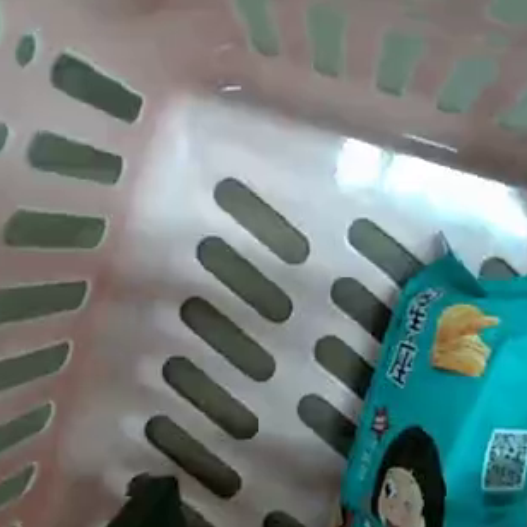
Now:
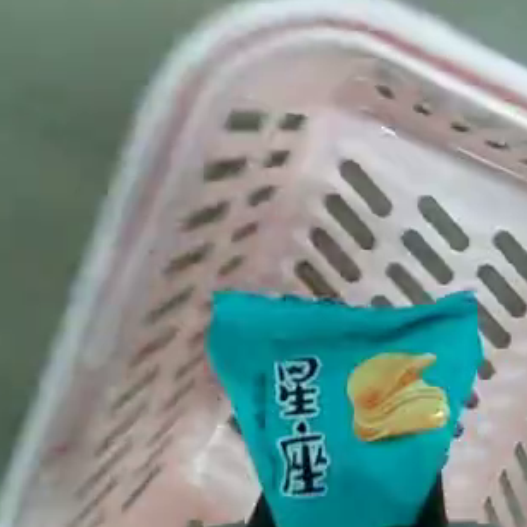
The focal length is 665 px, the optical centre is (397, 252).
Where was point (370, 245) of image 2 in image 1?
[286, 315]
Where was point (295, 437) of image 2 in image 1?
moved
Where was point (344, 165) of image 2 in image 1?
[222, 187]
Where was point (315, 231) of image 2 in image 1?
[190, 305]
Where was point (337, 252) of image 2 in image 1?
[233, 336]
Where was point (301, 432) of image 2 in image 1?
moved
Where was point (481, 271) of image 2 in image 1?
hidden
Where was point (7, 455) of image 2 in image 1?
out of view
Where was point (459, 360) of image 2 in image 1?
moved
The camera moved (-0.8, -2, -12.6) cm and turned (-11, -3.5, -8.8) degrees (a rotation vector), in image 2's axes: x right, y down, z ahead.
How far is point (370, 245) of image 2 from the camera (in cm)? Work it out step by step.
Match in image 1: (286, 315)
Lens distortion: small
With the camera's turn undone = (286, 315) rotated by (11, 3.5, 8.8) degrees = (329, 173)
Disparity in y = 173 - 245 = -72 px
Pixels from centre = 173 - 252 = -79 px
Depth = (focal length * move down - pixels from centre * move ahead) / disparity = (665 * (-2) - (-79) * (-12.6)) / (-72) = (-1330 - 995.4) / (-72) = -2325.4 / (-72) = 32.3 cm
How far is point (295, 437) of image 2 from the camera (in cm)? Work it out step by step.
Match in image 1: it moved, so can't triangulate
Depth by eye ≈ 12.2 cm
